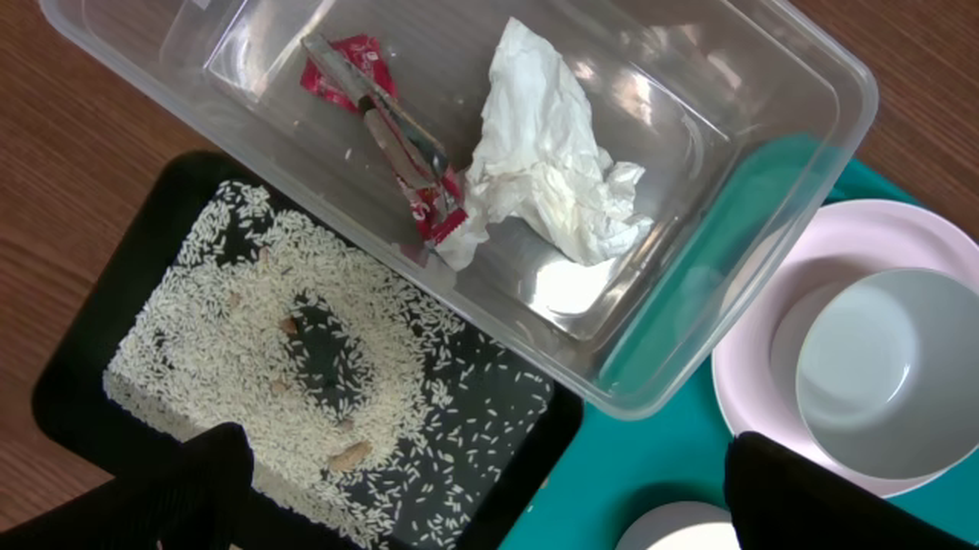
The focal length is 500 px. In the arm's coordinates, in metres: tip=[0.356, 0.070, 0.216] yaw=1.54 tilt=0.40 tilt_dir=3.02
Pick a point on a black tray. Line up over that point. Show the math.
Black tray: at (83, 420)
Where the gripper would land: (476, 310)
Error right in the image ≈ -0.248 m
Error up in the image ≈ -0.074 m
Image right, in the arm's axes = (cos(yaw), sin(yaw)) = (cos(1.54), sin(1.54)) = (0.031, 1.000)
Image up, in the arm's axes = (-sin(yaw), cos(yaw)) = (-1.000, 0.031)
Move = error right * image right + error up * image up = -0.248 * (0.031, 1.000) + (-0.074) * (-1.000, 0.031) = (0.066, -0.250) m
New position = tip + move = (0.356, 0.070) + (0.066, -0.250) = (0.422, -0.180) m
Length of the move = sqrt(0.066^2 + (-0.250)^2) = 0.259 m
Lined up to begin with (within 0.02 m)? 0.259 >= 0.02, so no
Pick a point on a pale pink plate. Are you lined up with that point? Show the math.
Pale pink plate: at (868, 237)
Where the gripper would land: (476, 310)
Error right in the image ≈ 0.245 m
Error up in the image ≈ 0.050 m
Image right, in the arm's axes = (cos(yaw), sin(yaw)) = (cos(1.54), sin(1.54)) = (0.031, 1.000)
Image up, in the arm's axes = (-sin(yaw), cos(yaw)) = (-1.000, 0.031)
Move = error right * image right + error up * image up = 0.245 * (0.031, 1.000) + 0.050 * (-1.000, 0.031) = (-0.042, 0.247) m
New position = tip + move = (0.356, 0.070) + (-0.042, 0.247) = (0.314, 0.317) m
Length of the move = sqrt((-0.042)^2 + 0.247^2) = 0.251 m
Lined up (within 0.02 m)? 0.251 >= 0.02, so no
